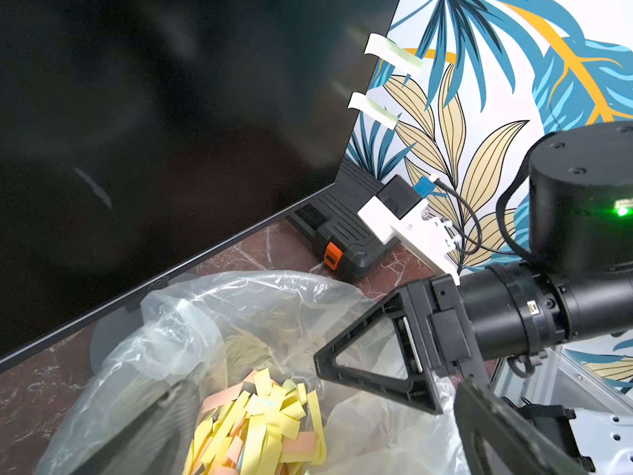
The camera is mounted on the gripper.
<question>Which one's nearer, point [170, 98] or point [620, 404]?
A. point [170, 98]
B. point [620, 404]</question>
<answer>A</answer>
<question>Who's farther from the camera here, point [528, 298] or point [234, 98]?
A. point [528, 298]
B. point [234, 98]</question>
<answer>B</answer>
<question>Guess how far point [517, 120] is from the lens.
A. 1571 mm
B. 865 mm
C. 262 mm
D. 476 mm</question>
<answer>D</answer>
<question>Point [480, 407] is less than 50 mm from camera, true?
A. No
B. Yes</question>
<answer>A</answer>
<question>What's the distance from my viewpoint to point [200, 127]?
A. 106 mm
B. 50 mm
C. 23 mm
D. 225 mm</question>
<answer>D</answer>
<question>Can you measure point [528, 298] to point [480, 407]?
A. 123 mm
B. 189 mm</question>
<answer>A</answer>
